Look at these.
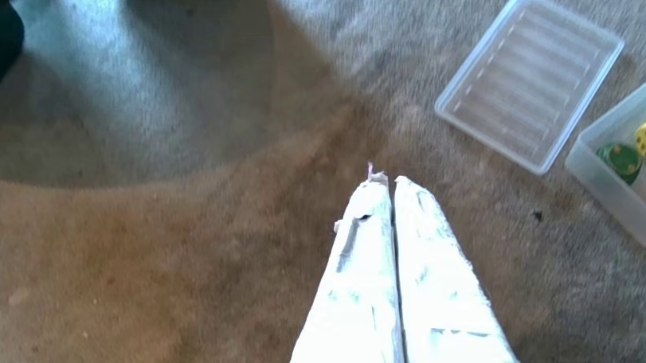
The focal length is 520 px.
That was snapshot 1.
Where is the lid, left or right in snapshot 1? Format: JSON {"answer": "right"}
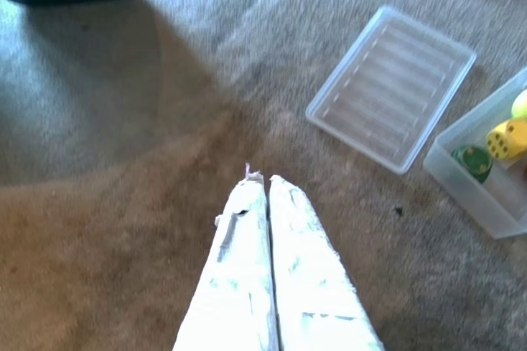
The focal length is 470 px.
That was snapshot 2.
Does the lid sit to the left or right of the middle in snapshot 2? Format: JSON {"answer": "right"}
